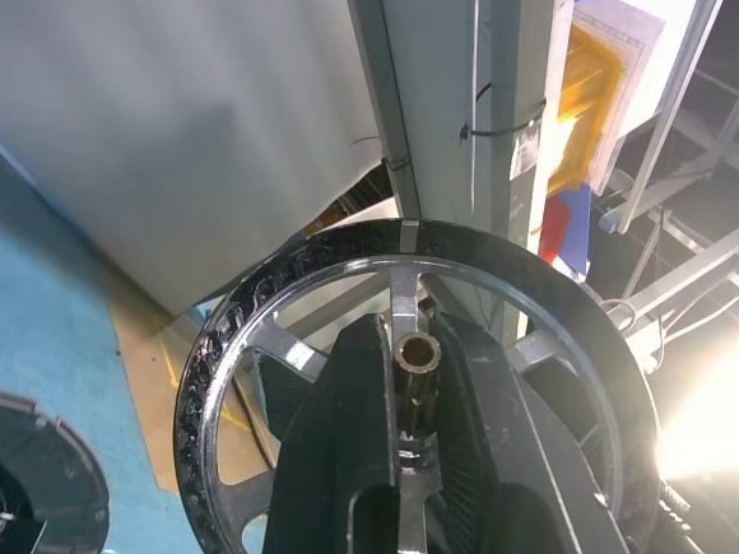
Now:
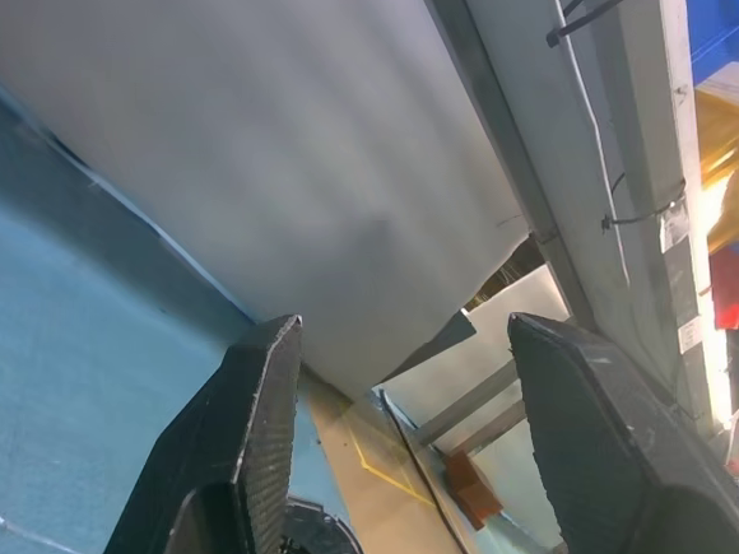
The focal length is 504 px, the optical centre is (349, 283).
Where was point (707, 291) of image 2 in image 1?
[537, 231]
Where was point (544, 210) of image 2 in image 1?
[400, 134]
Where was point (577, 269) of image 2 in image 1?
[422, 203]
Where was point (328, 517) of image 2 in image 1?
[42, 420]
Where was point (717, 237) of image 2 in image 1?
[555, 181]
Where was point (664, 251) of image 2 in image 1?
[511, 178]
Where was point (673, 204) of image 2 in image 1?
[531, 123]
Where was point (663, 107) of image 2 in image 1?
[545, 4]
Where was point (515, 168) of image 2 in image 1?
[378, 79]
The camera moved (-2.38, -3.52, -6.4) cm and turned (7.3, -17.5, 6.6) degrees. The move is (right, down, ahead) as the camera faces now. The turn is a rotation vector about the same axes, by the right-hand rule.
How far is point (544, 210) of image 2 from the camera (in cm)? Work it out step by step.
Same point in image 1: (400, 134)
Lens distortion: small
Without the rotation = (400, 134) rotated by (-7.3, 17.5, -6.6) degrees = (546, 179)
Parallax in y = 179 - 210 = -31 px
Pixels from centre = 179 - 283 = -104 px
Depth = (focal length * move down - pixels from centre * move ahead) / parallax = (504 * (-3.52) - (-104) * (-6.4)) / (-31) = (-1774.08 - 665.6) / (-31) = -2439.68 / (-31) = 78.7 cm
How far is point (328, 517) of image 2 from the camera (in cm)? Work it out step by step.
Same point in image 1: (42, 420)
Lens distortion: small
Without the rotation = (42, 420) rotated by (-7.3, 17.5, -6.6) degrees = (235, 495)
Parallax in x = 235 - 328 = -93 px
Pixels from centre = 235 - 349 = -114 px
Depth = (focal length * move right - pixels from centre * move ahead) / parallax = (504 * (-2.38) - (-114) * (-6.4)) / (-93) = (-1199.52 - 729.6) / (-93) = -1929.12 / (-93) = 20.7 cm
